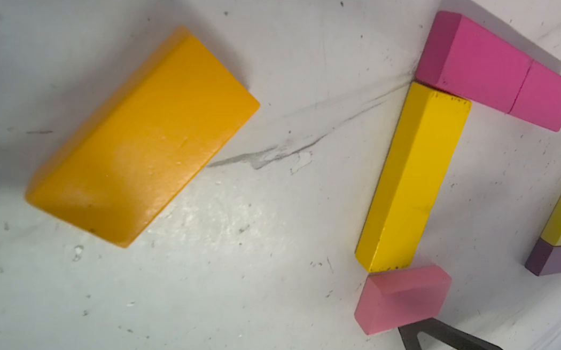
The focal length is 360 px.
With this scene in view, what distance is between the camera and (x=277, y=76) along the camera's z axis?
0.431 feet

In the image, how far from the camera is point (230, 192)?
14.5 centimetres

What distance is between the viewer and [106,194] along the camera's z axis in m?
0.115

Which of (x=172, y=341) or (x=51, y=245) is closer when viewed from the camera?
(x=51, y=245)

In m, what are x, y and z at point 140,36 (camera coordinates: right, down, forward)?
(-0.038, -0.037, 0.114)

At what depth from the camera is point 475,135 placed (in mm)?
183

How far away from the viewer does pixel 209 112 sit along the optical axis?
0.115m

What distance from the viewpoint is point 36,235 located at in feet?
0.420

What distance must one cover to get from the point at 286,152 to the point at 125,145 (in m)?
0.056

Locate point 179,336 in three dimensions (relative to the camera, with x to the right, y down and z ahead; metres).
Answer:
(-0.040, 0.064, 0.165)

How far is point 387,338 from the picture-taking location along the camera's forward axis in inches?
9.09

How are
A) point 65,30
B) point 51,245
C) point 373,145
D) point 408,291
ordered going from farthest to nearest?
1. point 408,291
2. point 373,145
3. point 51,245
4. point 65,30

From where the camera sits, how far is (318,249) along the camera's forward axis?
174mm

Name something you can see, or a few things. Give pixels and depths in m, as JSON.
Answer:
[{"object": "orange block", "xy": [143, 138], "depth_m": 0.112}, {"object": "pink block", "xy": [403, 300], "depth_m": 0.195}]

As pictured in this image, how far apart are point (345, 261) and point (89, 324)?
0.352ft

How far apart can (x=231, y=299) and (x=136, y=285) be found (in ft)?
0.125

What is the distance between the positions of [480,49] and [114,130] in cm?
13.8

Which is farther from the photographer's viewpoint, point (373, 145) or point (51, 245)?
point (373, 145)
